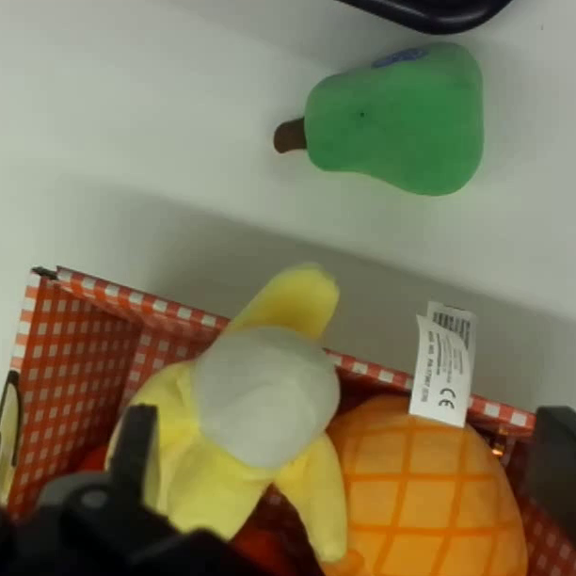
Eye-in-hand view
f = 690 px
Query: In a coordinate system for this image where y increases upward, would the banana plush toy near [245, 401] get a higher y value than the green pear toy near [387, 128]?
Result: no
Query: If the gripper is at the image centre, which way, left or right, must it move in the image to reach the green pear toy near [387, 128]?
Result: right
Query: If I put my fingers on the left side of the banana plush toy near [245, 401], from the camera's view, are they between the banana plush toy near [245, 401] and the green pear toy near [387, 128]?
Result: no
